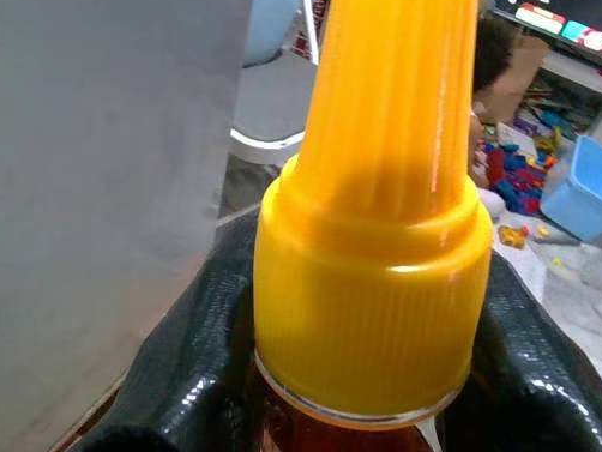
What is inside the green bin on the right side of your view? The bin is light blue, not green.
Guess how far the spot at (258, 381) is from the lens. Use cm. 6.7 centimetres
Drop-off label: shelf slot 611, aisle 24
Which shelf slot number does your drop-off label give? The label gives shelf slot 611.
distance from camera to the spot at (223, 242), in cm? 7.8 centimetres
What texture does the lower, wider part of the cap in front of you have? Fine vertical ridges
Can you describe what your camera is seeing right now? A bottle with a tall yellow cap stands upright close to me, in front of shiny black material. A plain grey surface fills the left side. In the background on the right there is a cluttered floor with colourful items, a light blue bin and part of someone's dark-haired head.
